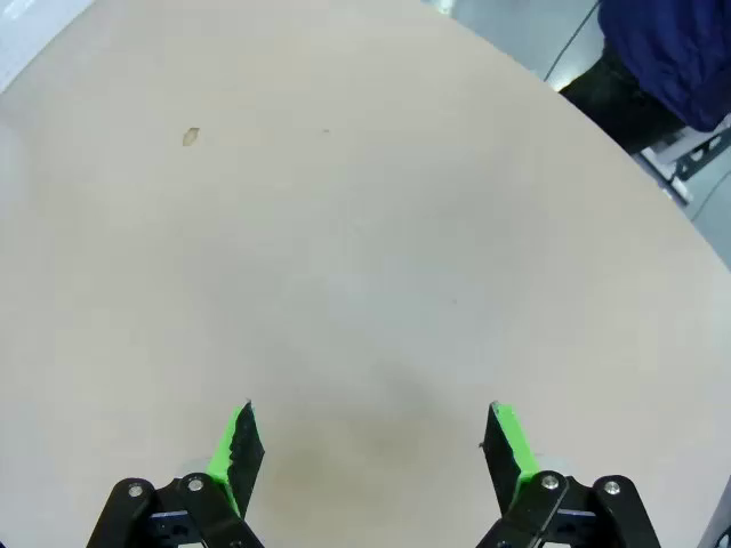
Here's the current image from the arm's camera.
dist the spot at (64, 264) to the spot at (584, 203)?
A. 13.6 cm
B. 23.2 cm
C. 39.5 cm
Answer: C
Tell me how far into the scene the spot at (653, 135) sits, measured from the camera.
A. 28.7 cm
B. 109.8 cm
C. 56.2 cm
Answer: C
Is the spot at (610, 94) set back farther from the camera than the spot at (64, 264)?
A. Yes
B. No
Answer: A
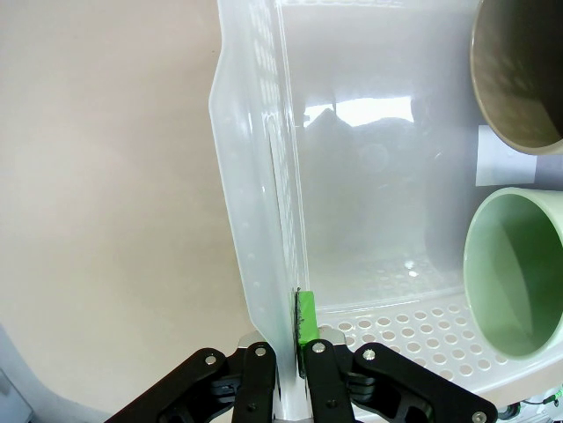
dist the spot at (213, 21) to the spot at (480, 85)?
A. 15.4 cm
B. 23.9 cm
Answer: A
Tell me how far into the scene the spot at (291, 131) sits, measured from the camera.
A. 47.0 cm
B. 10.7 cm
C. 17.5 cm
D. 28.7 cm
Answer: C
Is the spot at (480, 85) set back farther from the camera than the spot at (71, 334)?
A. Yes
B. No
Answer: B
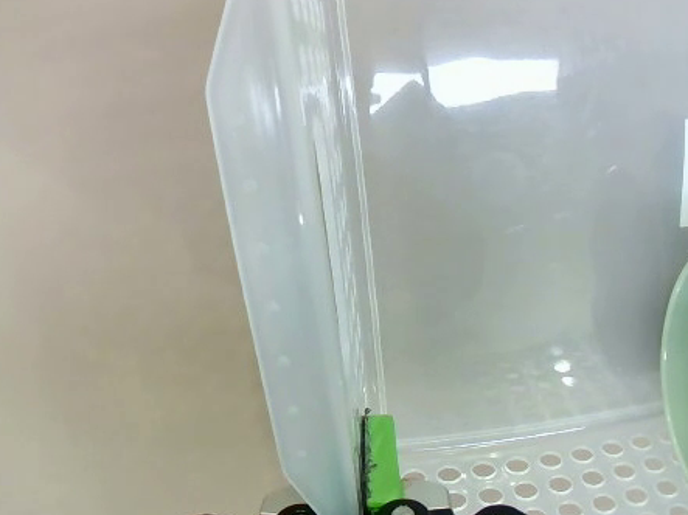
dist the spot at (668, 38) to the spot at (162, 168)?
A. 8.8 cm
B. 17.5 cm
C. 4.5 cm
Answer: B
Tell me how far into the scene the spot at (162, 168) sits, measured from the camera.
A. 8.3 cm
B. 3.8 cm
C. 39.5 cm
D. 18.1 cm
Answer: D
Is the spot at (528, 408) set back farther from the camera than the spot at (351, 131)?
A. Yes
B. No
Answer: A
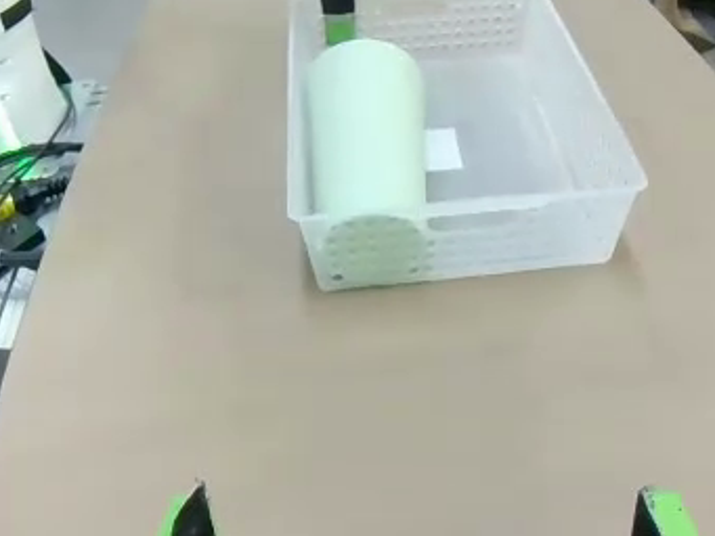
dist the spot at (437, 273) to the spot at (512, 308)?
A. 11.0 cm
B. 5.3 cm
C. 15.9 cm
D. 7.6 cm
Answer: B
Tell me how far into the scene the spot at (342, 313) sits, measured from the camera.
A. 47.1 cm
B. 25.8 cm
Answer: A
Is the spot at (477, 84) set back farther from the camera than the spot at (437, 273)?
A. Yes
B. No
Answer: A
